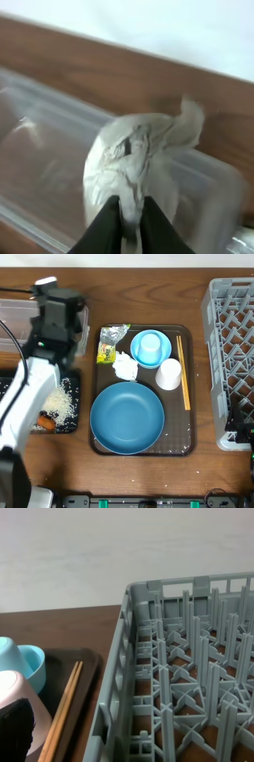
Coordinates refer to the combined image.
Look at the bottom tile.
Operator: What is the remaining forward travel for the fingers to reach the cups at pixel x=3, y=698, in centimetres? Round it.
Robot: about 11 centimetres
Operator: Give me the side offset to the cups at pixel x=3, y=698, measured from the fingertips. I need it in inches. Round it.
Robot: left: 6 inches
